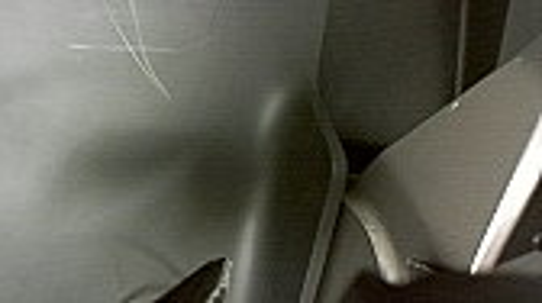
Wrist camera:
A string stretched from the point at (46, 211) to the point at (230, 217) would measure 3.8 in.
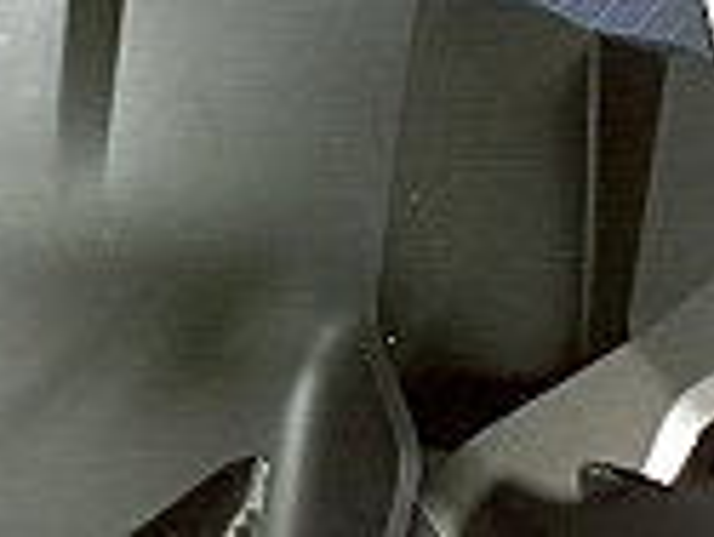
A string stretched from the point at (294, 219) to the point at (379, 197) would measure 1.6 in.
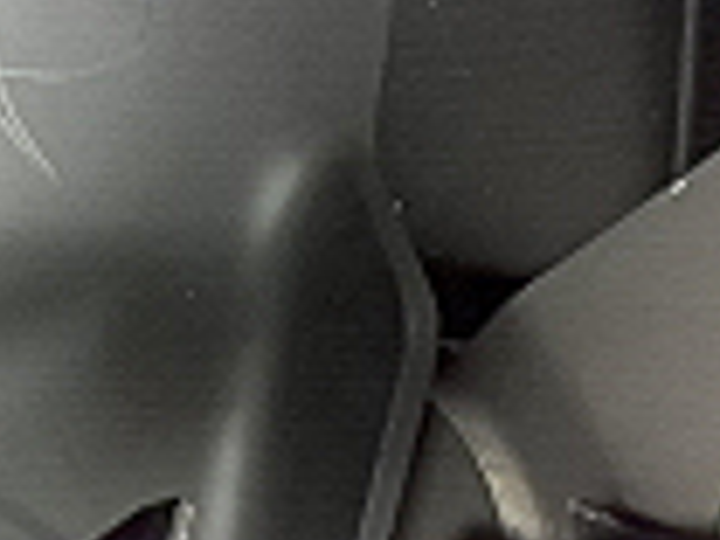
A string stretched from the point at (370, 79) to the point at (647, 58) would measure 6.5 in.
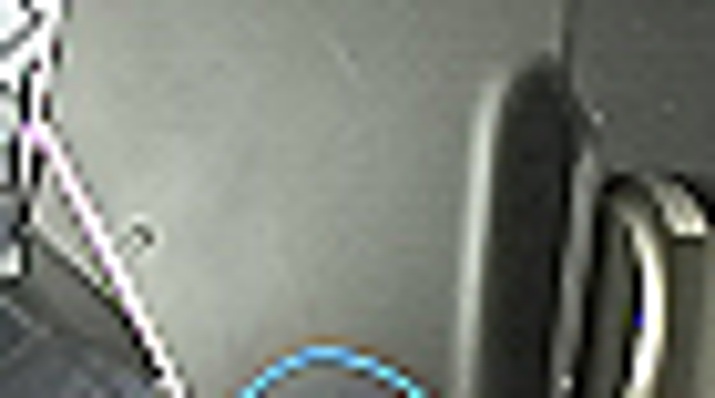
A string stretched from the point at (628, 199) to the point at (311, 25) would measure 6.0 in.
